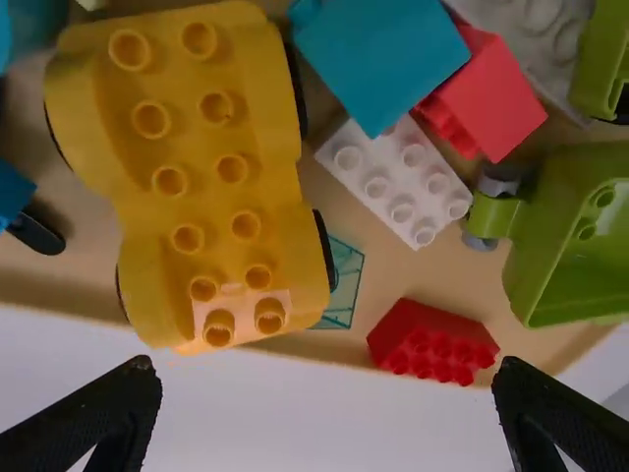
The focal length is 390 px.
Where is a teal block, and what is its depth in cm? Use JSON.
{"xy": [384, 54], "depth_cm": 9.5}
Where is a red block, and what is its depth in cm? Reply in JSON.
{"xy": [506, 93], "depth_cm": 10.4}
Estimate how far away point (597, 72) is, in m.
0.101
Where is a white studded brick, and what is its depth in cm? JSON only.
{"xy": [392, 186], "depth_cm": 13.8}
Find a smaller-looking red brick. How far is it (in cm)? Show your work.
Location: (437, 347)
Endpoints: (421, 378), (444, 311)
Span in pixels = √((444 - 421)² + (378 - 311)²) = 71 px
Real span ≈ 3.7 cm
Depth = focal length × real span / span in pixels = 390 × 3.7 / 71 = 20.3 cm
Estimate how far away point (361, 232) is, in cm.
16.0
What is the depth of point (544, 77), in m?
0.125
